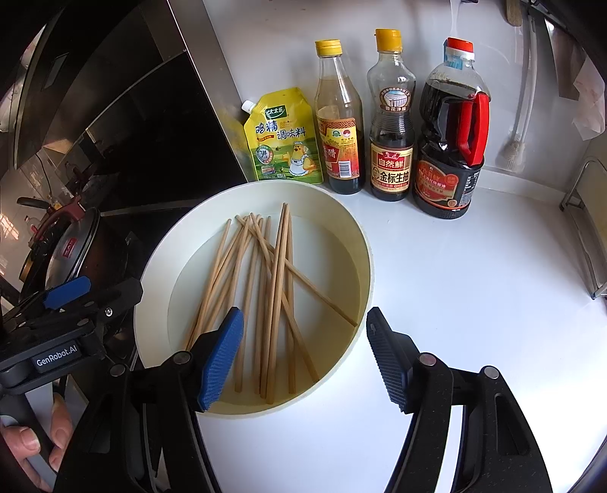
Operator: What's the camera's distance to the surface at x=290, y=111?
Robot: 32.6 cm
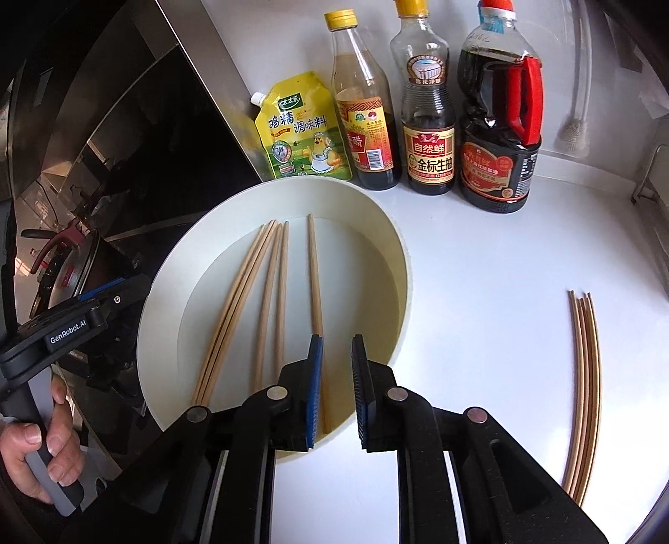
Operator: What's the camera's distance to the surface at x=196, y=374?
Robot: 24.1 cm
